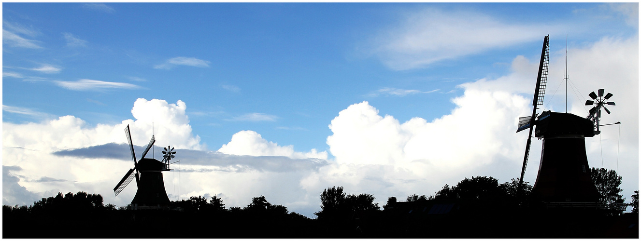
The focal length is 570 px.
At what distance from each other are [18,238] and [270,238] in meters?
20.5

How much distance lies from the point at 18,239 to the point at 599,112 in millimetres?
59312

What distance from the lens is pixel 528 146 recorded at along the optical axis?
67375 millimetres

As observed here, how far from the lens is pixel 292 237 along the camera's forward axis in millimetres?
51312

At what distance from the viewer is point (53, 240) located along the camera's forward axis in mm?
37688

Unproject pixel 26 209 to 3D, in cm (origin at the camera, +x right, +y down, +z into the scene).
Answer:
(-3877, 1177, 7488)

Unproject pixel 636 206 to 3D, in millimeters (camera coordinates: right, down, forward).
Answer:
(39538, 10775, 70875)

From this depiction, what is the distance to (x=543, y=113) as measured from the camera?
66188 mm

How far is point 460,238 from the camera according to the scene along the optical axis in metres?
50.3

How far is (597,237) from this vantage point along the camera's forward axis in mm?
53250

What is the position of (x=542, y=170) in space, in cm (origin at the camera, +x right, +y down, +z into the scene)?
(2559, 576, 6531)

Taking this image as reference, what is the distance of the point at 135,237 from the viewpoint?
4894 centimetres

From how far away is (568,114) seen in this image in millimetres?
64062
